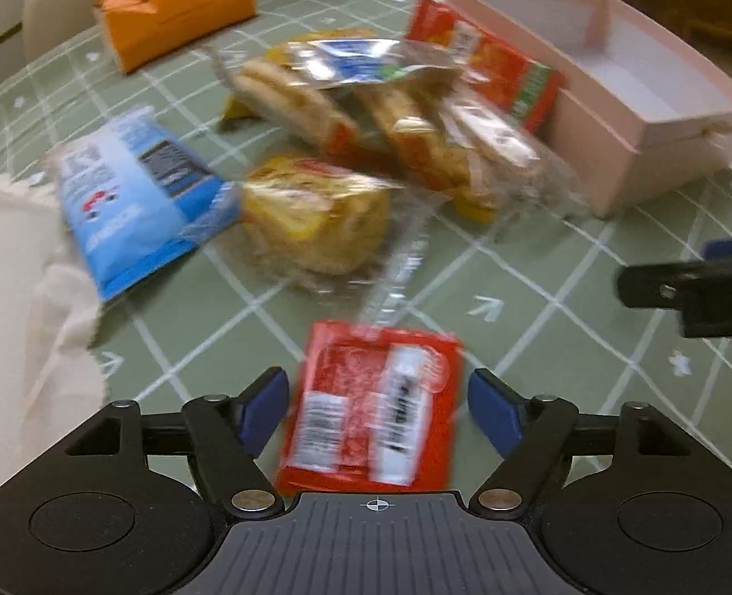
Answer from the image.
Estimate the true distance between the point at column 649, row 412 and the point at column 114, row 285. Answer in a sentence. My estimate is 8.4 inches.
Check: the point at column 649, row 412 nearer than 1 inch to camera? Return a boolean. false
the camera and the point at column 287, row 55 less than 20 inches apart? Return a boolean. true
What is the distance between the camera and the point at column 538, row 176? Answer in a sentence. That's 7.7 inches.
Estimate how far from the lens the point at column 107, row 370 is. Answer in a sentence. It's roughly 6.6 inches from the lens.
